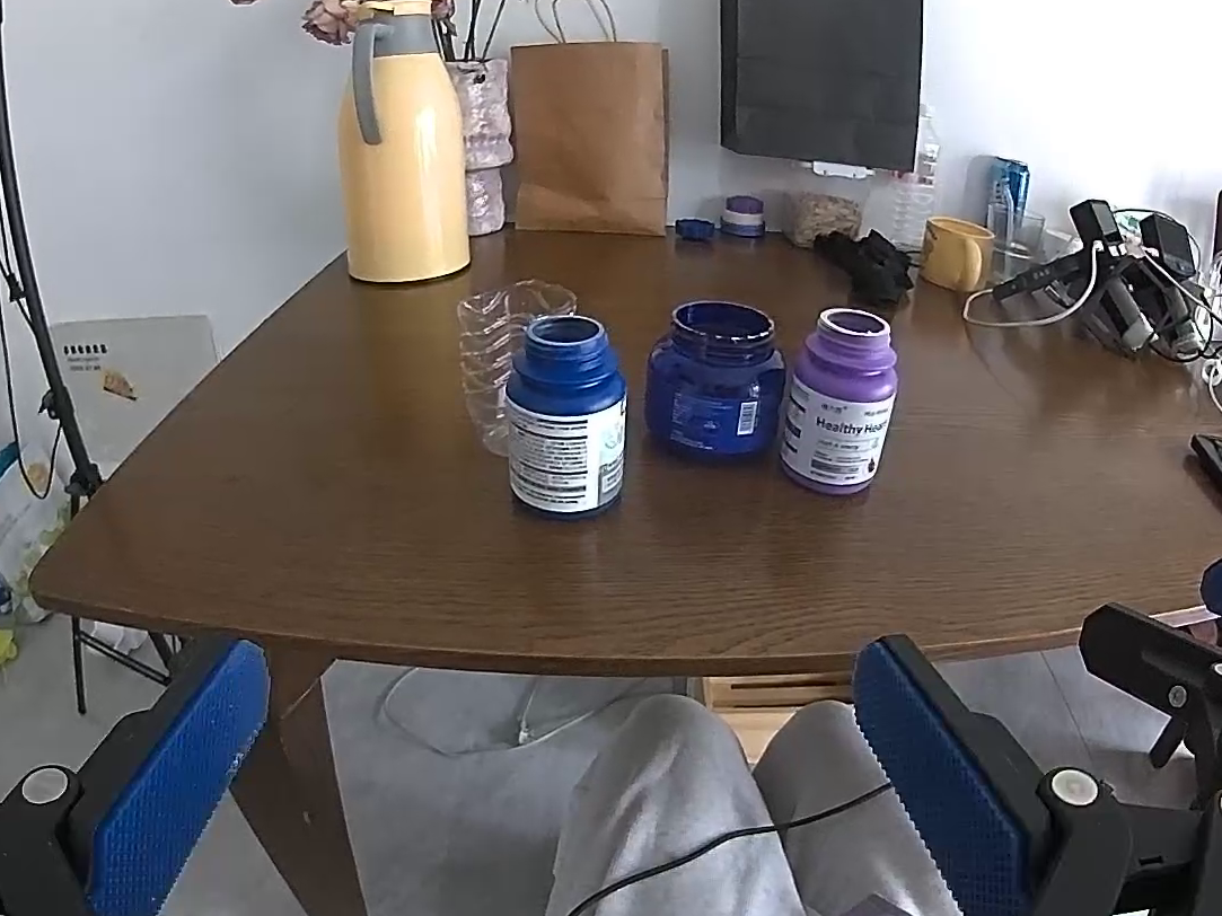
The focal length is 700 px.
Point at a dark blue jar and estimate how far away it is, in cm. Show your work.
Pixel: (717, 378)
Opposite edges: (648, 373), (783, 388)
Size in pixels = √((783 - 648)² + (388 - 373)²) = 136 px
Physical size ≈ 7.9 cm
Distance from the camera = focal length × physical size / size in pixels = 700 × 7.9 / 136 = 40.7 cm
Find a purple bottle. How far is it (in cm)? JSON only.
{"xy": [842, 388], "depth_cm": 35.3}
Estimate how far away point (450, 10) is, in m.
0.69
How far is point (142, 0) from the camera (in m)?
0.80
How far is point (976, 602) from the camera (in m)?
0.30
